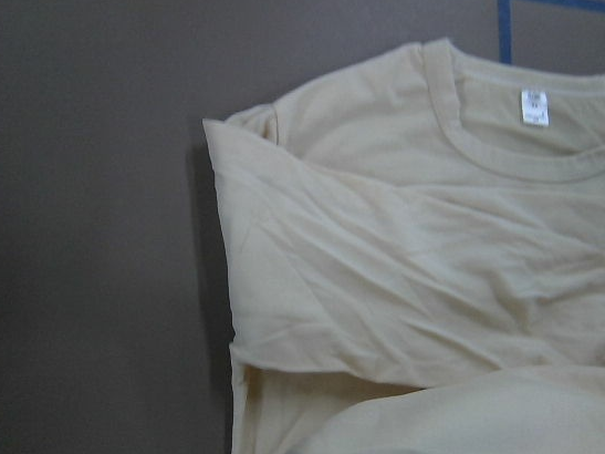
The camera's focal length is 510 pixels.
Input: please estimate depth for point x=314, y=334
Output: I'd say 28.6 cm.
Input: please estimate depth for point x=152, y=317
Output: I'd say 30.9 cm.
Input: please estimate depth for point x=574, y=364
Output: I'd say 32.5 cm.
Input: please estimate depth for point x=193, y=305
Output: I'd say 31.6 cm.
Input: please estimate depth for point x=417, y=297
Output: I'd say 31.0 cm.
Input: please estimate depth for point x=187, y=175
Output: I'd say 33.4 cm.
